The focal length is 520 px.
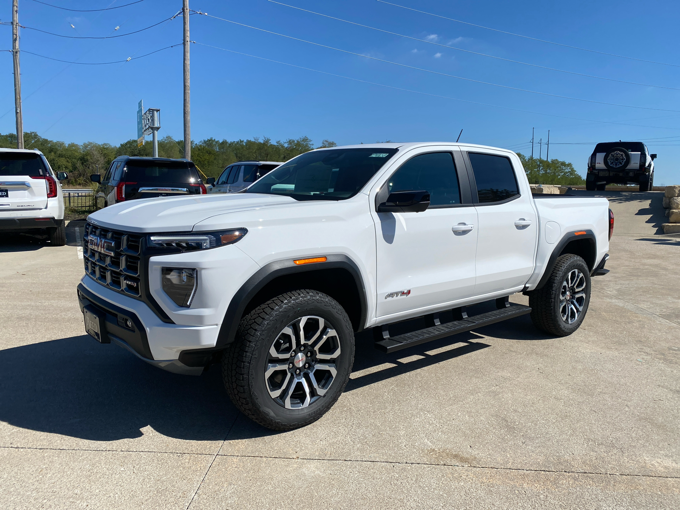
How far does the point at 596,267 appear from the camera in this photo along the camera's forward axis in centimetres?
580

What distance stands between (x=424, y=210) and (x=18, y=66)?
25607 mm

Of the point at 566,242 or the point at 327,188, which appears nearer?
the point at 327,188

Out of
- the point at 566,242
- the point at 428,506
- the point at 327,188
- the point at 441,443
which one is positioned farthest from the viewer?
the point at 566,242

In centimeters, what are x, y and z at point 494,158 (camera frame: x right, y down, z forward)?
(146, -91, 491)

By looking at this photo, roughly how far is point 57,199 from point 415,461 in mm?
9407

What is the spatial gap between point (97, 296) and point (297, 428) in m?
1.56

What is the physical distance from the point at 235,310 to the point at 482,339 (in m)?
3.18

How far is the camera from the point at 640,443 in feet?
10.7

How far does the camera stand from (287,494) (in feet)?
8.80

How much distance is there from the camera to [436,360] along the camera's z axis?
15.3ft

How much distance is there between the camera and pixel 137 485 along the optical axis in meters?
2.72

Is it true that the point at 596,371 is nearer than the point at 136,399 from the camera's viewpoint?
No

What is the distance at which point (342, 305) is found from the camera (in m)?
3.80

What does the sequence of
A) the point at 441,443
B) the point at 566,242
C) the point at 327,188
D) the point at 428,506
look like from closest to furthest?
the point at 428,506
the point at 441,443
the point at 327,188
the point at 566,242

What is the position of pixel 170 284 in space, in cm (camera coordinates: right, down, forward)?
(-95, 16, 292)

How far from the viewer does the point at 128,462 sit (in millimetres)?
2943

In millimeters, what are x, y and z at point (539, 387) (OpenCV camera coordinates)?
(1569, 1043, 4105)

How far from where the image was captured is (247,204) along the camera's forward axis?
11.5 feet

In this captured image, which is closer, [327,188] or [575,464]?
[575,464]

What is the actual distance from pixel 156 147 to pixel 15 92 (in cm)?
750

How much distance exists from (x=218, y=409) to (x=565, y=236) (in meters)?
3.72

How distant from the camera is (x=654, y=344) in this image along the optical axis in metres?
5.29
